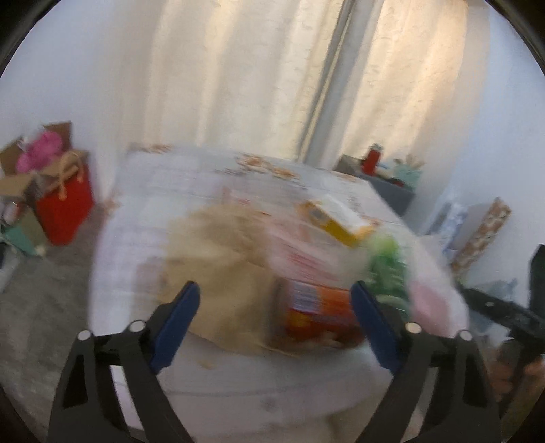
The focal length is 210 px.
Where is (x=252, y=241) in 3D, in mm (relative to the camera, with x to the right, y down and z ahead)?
(-24, 14, 256)

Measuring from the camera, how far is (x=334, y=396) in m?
0.148

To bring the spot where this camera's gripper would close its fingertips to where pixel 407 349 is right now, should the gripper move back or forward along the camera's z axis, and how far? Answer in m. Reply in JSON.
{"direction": "back", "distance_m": 0.074}

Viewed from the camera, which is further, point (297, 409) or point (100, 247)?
point (100, 247)

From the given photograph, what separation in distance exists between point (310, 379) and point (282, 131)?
112.6 centimetres

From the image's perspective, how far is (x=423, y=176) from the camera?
1.222 m

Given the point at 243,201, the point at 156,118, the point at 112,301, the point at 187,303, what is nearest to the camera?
the point at 187,303

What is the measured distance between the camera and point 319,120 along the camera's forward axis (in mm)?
1014

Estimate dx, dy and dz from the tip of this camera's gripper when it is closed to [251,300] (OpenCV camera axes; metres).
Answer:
(-0.020, 0.034, 0.066)

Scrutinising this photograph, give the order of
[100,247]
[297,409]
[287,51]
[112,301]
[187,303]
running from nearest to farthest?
[187,303] < [297,409] < [112,301] < [100,247] < [287,51]

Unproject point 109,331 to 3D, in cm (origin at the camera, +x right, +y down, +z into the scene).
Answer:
(-15.3, 9.6, 13.6)

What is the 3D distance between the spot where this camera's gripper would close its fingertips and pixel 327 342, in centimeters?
8.0

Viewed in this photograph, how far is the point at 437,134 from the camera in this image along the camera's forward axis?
41.21 inches

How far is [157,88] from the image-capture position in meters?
0.782

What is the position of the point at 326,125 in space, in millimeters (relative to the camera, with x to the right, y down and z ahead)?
(297, -566, 1015)

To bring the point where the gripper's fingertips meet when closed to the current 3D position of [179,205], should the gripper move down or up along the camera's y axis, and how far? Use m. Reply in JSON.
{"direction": "up", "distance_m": 0.073}

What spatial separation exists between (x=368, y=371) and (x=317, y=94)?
1.189 m

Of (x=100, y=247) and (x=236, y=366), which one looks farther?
(x=100, y=247)

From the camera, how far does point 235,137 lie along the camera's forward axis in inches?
40.32

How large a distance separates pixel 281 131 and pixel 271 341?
3.570 feet

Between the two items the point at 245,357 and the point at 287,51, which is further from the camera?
the point at 287,51

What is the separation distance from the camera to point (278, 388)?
5.82 inches

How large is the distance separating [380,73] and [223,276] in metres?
1.393

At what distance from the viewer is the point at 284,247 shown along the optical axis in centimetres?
22.8

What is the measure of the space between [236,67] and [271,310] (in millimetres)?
1069

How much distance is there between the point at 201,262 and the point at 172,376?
11.4cm

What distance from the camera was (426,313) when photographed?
23.8 cm
